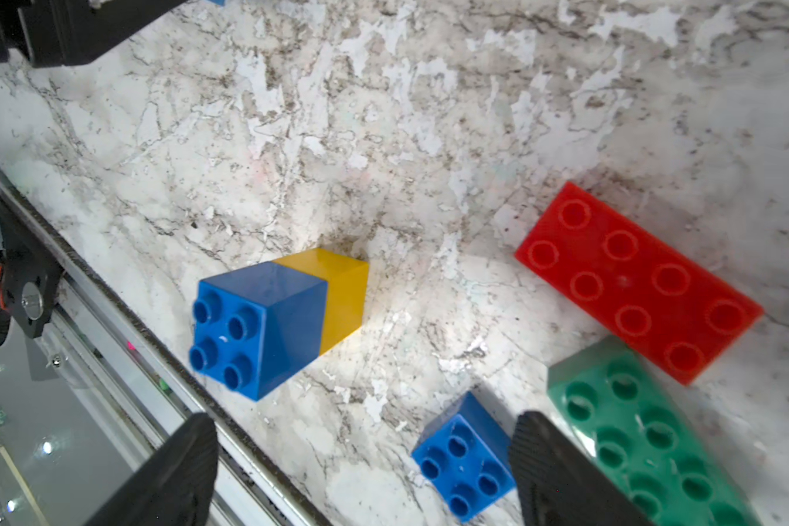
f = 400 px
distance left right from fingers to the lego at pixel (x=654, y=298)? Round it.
10 centimeters to the right, roughly.
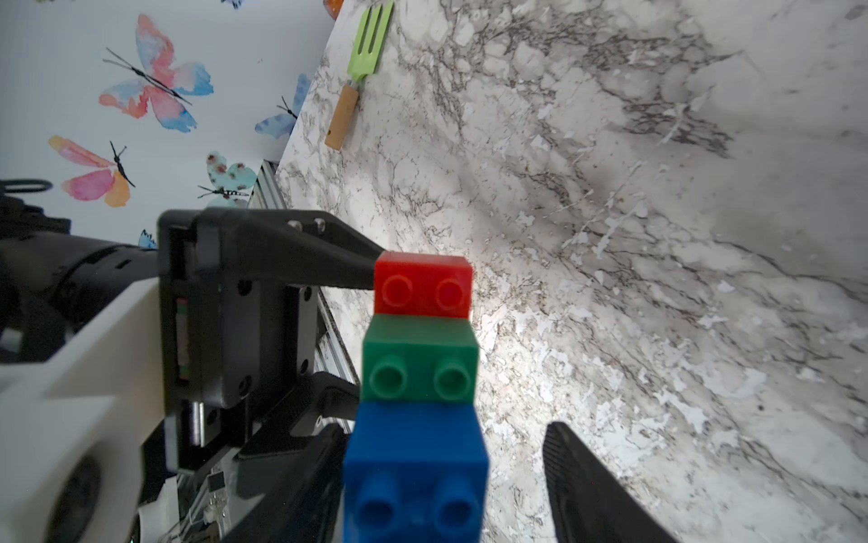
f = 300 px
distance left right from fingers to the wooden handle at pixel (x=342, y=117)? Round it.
13 centimeters to the left, roughly.
